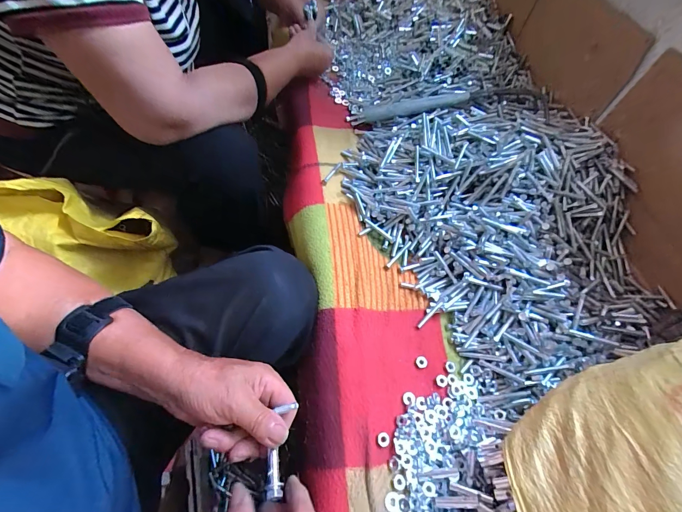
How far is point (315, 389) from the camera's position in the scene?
0.422 metres

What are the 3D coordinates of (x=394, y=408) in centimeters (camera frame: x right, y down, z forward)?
(6.5, 18.5, 40.9)

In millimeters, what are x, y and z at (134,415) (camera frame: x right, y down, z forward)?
(-325, 250, 528)

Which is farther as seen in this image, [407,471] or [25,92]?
[25,92]

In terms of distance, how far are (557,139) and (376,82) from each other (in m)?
0.357

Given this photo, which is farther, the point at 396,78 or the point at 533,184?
the point at 396,78

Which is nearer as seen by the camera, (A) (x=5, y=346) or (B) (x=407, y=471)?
(A) (x=5, y=346)

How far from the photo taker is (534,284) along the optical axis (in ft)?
1.502

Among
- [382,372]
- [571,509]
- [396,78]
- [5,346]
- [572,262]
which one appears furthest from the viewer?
[396,78]

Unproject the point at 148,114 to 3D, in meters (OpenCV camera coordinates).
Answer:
(-0.269, -0.198, 0.470)

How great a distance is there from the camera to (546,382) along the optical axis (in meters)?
0.405

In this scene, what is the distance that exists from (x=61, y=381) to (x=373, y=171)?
1.600 ft

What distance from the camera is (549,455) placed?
317 millimetres

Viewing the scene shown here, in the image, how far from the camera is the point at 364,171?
1.888 feet

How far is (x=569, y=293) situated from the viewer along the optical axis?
1.470ft

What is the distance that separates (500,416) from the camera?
16.04 inches

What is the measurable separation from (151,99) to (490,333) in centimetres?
55.1

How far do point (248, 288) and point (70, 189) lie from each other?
1.350ft

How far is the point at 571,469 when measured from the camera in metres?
0.300

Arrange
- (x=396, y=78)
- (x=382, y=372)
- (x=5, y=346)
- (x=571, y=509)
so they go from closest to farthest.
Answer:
(x=5, y=346)
(x=571, y=509)
(x=382, y=372)
(x=396, y=78)

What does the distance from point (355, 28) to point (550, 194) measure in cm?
60.2

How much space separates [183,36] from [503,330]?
703 millimetres

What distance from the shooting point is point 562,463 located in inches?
12.07
